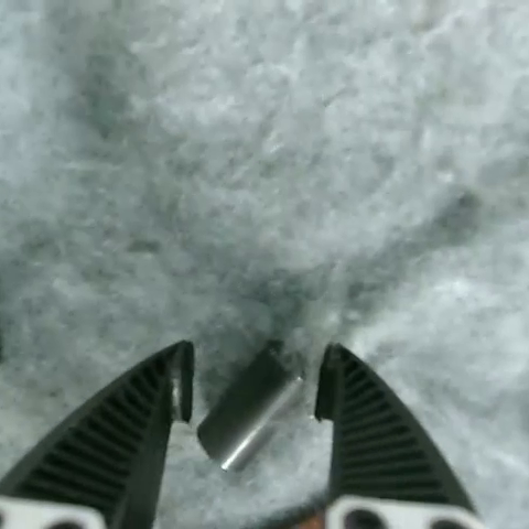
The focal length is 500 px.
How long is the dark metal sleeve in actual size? 3.2 centimeters.
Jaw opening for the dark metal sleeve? 1.4 centimeters.
